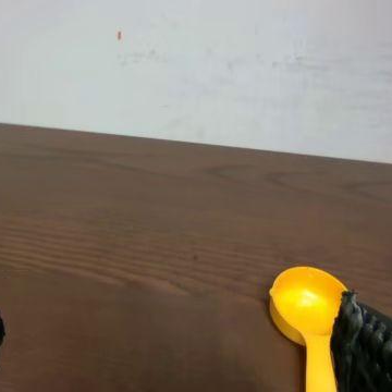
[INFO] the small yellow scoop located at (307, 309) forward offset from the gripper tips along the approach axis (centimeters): 16.2
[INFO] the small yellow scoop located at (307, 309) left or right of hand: right
